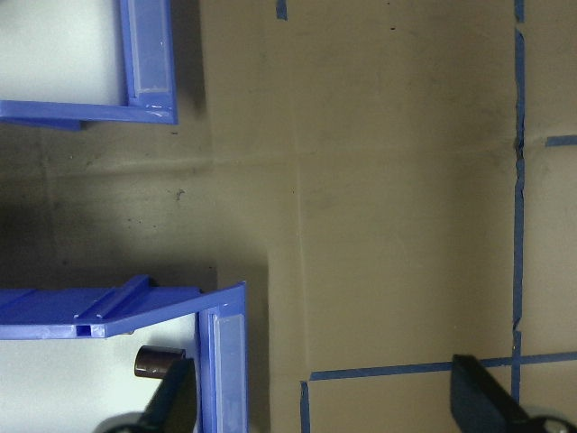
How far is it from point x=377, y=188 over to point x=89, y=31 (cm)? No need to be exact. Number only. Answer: 32
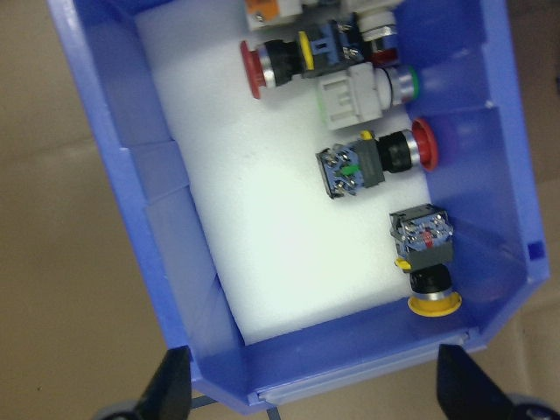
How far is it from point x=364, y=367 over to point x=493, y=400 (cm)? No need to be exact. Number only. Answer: 19
